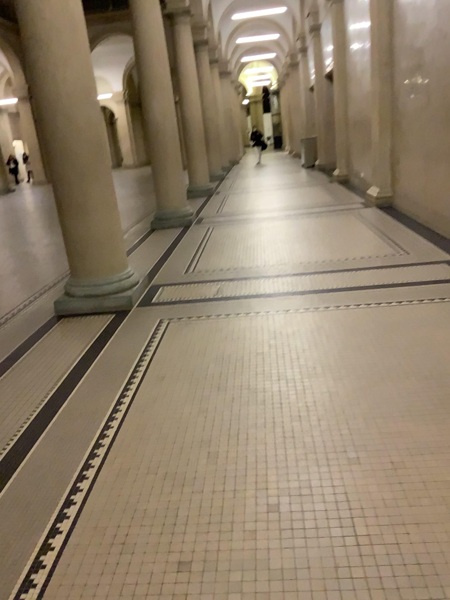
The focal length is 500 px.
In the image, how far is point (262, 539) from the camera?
1781mm

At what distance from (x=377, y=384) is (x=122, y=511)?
4.91ft

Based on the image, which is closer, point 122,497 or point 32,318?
point 122,497

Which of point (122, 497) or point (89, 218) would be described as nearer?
point (122, 497)

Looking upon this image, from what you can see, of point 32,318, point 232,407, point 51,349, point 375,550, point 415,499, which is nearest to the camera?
point 375,550

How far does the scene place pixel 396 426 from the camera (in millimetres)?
2338

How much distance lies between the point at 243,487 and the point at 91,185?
10.2ft

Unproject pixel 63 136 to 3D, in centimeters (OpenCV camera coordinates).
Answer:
(-135, -133, 420)

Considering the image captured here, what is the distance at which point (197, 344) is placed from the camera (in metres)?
3.51

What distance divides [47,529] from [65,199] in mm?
3127

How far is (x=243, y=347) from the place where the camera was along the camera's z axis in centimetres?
340

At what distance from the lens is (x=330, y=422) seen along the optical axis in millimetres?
2432

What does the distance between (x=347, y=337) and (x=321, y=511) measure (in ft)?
5.44

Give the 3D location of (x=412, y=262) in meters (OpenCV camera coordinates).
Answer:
(1.84, -0.30, 4.85)

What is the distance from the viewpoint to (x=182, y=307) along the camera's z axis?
432 centimetres

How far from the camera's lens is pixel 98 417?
2.70 m

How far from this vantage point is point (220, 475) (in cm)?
214

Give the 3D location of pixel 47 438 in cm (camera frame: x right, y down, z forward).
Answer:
(-91, 74, 255)

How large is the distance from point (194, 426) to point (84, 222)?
253cm

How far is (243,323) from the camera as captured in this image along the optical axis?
3.82 m

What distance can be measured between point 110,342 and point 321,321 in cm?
158

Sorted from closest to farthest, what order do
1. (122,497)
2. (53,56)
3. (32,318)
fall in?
(122,497) < (53,56) < (32,318)

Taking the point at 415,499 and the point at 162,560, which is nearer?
the point at 162,560
